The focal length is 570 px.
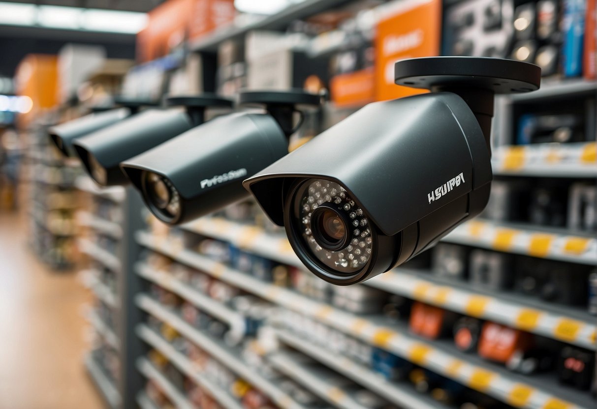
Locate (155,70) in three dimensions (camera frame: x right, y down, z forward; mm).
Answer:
(-1018, -957, 4078)

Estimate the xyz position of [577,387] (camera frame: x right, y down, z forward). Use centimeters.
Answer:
(80, 53, 165)

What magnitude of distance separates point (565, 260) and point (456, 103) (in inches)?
47.3

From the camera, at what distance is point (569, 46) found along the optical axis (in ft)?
5.27

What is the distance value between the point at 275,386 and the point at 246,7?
7644 mm

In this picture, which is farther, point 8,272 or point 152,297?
point 8,272

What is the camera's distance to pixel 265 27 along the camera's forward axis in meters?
2.93

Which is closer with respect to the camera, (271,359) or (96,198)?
(271,359)

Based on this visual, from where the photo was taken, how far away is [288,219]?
30.1 inches

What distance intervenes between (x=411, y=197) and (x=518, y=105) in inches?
61.2

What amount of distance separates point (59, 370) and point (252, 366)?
306 centimetres

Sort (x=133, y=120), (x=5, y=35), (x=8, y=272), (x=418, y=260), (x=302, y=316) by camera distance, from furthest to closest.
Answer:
(x=5, y=35) → (x=8, y=272) → (x=302, y=316) → (x=418, y=260) → (x=133, y=120)

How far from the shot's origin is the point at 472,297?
6.00 feet

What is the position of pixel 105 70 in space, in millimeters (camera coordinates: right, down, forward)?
(-1739, -1209, 5172)

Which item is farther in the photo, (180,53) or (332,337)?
(180,53)

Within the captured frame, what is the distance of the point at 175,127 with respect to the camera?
1.19 meters

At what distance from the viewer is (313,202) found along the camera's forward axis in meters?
0.73

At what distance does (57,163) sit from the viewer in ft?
28.5

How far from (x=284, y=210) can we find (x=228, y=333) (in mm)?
2702

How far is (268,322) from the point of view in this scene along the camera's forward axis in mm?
2891

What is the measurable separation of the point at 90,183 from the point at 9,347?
195cm

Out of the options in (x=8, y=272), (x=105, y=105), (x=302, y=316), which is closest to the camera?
(x=105, y=105)

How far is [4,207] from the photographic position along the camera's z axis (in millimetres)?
15430
